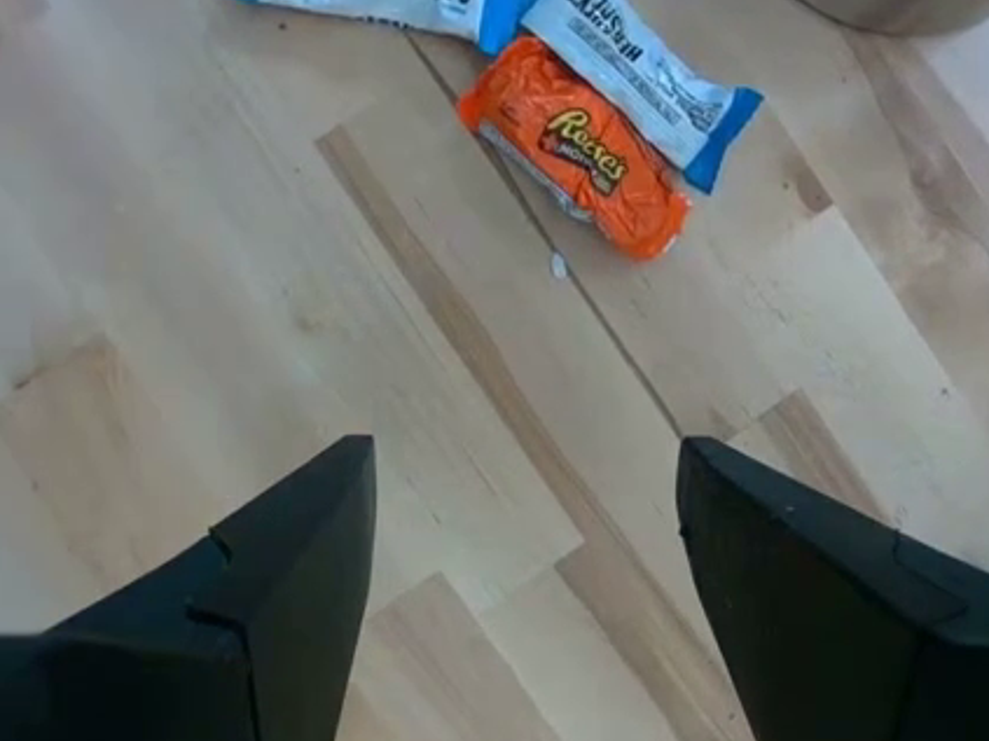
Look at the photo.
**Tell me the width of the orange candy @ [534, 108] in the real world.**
3.1 centimetres

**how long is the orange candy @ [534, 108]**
7.6 centimetres

